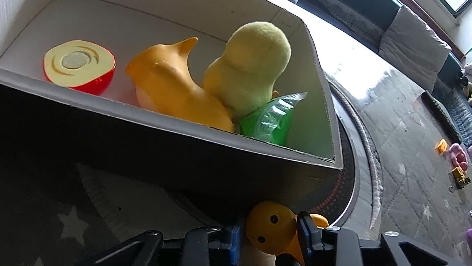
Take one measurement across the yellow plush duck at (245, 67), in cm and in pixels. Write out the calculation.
True span ≈ 4.5 cm
Opposite edges: (223, 51), (273, 88)
Apparent span = √((273 − 223)² + (88 − 51)²) = 62 px
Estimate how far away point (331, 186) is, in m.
0.249
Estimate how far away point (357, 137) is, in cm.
31.9
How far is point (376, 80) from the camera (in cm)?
45.2
